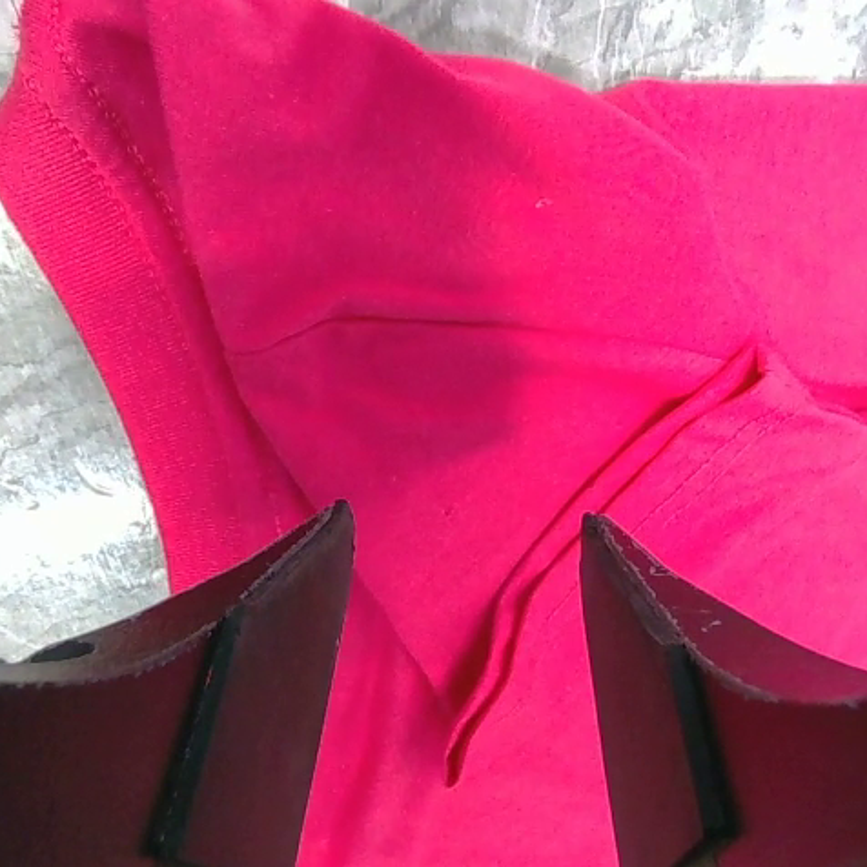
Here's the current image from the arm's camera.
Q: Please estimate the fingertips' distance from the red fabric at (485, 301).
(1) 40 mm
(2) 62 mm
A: 2
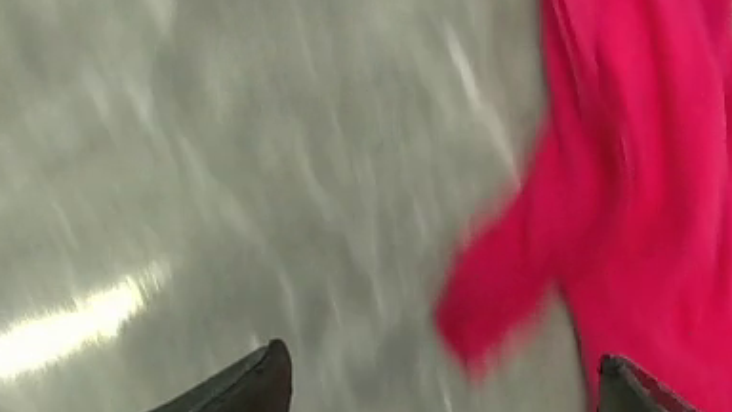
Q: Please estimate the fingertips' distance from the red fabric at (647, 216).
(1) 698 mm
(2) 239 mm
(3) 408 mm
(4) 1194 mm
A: 2
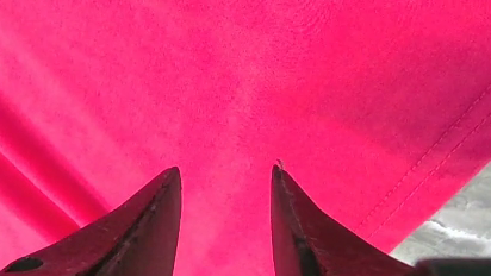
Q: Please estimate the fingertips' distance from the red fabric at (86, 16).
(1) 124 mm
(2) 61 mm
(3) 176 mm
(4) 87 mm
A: 4
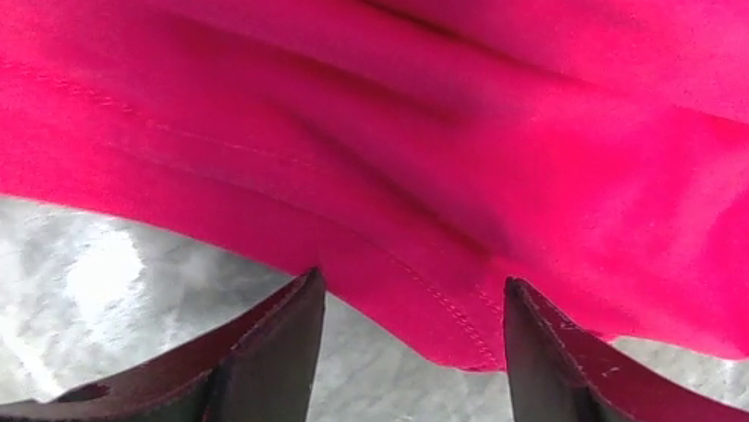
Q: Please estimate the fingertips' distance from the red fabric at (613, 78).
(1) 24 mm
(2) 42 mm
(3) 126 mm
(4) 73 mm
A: 4
